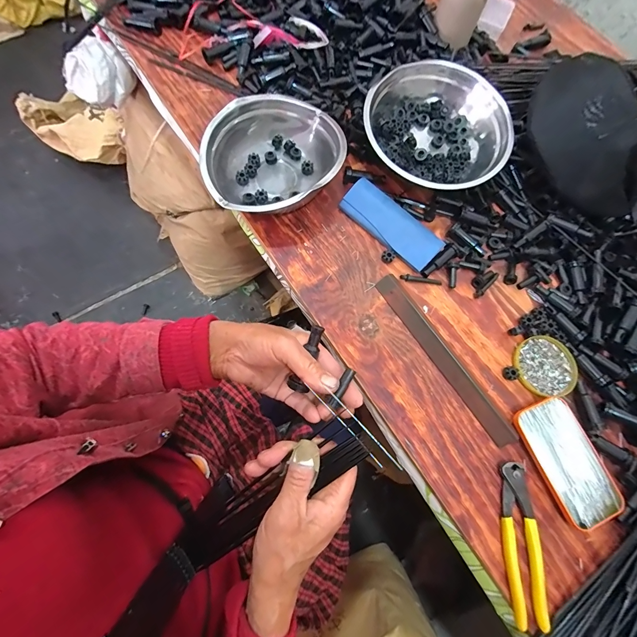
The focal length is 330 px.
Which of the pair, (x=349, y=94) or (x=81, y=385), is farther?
(x=349, y=94)

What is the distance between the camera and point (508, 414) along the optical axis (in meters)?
0.437

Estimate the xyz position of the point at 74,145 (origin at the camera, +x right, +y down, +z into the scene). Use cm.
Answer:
(-93.4, -66.2, 125.5)

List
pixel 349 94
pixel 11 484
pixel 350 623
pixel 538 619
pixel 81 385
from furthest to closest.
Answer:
pixel 350 623 → pixel 349 94 → pixel 538 619 → pixel 81 385 → pixel 11 484

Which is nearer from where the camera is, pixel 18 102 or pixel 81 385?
pixel 81 385

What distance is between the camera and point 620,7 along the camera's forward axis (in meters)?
1.270

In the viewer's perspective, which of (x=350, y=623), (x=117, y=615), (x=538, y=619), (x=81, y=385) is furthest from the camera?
(x=350, y=623)

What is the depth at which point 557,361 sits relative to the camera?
465 millimetres

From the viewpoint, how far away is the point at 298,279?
47.3 cm

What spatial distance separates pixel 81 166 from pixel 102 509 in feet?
5.145

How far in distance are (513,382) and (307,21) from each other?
0.694 meters

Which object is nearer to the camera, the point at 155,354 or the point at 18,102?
the point at 155,354

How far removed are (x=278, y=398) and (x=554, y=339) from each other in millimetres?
406

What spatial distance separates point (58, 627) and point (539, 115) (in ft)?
2.472

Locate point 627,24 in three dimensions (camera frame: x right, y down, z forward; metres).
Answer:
(1.209, -1.151, 1.283)

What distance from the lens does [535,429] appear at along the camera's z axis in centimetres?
41.7

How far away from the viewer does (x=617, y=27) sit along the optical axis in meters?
1.309

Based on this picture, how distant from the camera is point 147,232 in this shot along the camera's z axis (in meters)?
1.294

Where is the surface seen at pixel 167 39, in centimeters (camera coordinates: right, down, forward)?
(-27.2, -50.4, 59.2)

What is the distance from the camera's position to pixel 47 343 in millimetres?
314

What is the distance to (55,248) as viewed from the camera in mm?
1283

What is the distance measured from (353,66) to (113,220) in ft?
3.813

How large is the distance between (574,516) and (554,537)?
35 millimetres
